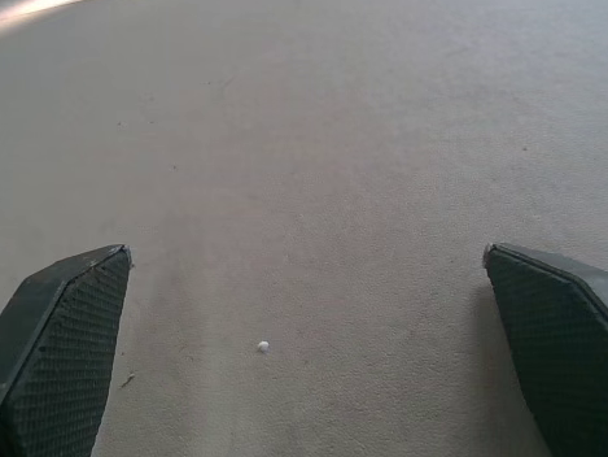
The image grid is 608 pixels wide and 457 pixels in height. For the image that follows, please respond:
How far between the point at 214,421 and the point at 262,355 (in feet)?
0.053

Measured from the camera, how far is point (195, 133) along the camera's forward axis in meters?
0.156

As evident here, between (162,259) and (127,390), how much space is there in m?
0.034

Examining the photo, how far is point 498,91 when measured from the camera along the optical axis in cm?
14.5

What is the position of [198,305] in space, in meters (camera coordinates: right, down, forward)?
(-0.024, 0.017, 0.114)

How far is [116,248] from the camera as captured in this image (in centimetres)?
9.1

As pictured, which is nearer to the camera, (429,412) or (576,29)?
(429,412)

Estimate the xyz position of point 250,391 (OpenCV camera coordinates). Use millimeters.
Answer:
(-11, 32, 99)

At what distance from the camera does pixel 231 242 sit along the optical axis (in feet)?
0.411

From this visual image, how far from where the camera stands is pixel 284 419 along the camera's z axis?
95 millimetres

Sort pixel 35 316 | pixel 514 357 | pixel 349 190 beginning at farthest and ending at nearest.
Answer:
1. pixel 349 190
2. pixel 514 357
3. pixel 35 316

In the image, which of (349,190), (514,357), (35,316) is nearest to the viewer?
(35,316)

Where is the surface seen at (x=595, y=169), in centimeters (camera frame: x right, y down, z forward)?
(6.7, -1.4, 12.3)

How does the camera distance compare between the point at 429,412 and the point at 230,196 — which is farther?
the point at 230,196

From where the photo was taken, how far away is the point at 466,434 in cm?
9.0

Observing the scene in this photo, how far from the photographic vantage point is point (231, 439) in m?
0.094

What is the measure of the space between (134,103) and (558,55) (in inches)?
5.21

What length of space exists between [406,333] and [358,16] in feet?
0.415

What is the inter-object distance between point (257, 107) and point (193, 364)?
8.5 cm

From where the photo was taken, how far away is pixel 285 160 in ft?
0.462

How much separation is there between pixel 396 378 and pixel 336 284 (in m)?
0.024

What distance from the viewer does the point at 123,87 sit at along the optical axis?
0.180 m

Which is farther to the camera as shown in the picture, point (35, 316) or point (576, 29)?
point (576, 29)
